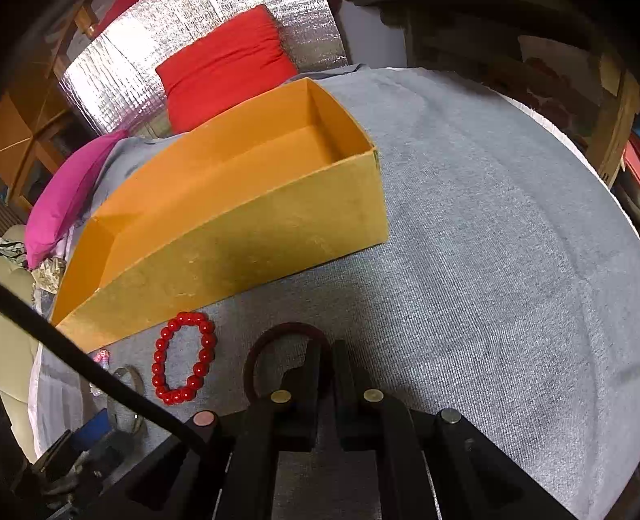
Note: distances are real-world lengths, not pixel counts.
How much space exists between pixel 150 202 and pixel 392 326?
1.094ft

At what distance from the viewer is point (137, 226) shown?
277 mm

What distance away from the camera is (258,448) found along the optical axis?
5.0cm

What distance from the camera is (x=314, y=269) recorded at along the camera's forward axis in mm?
148

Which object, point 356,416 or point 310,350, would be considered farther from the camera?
point 310,350

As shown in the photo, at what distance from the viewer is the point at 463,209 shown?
141 millimetres

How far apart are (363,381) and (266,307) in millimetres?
78

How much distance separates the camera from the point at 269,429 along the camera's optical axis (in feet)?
0.189

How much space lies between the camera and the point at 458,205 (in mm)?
143

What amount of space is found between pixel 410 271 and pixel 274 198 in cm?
8.0

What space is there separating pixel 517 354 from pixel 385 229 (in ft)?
0.319

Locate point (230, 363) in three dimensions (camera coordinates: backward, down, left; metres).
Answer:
(-0.128, 0.059, 0.052)

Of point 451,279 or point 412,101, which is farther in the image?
point 412,101

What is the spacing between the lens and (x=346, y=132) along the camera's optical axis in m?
0.142

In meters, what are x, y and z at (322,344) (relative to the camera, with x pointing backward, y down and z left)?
(-0.114, 0.040, -0.001)

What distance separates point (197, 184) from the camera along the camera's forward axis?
0.269 meters

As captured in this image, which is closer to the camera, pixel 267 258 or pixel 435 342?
pixel 435 342
